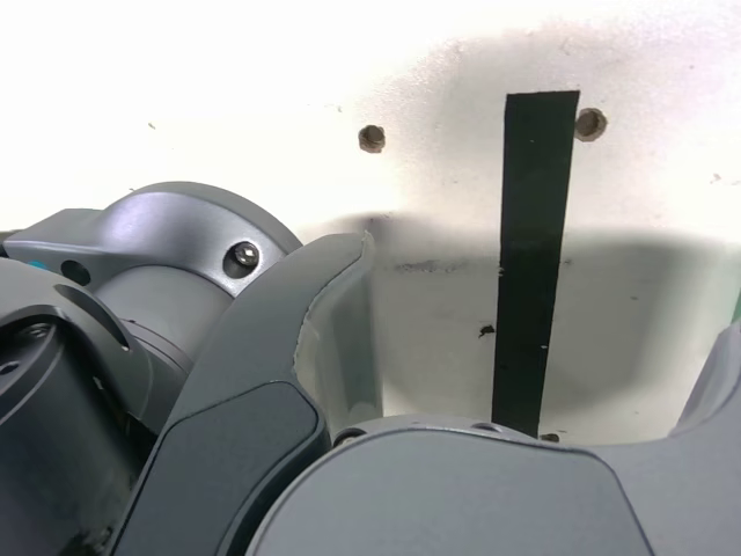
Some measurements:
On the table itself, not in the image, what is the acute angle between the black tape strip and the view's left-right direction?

84°.

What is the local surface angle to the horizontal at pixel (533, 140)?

1°.

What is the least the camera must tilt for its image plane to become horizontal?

33°.

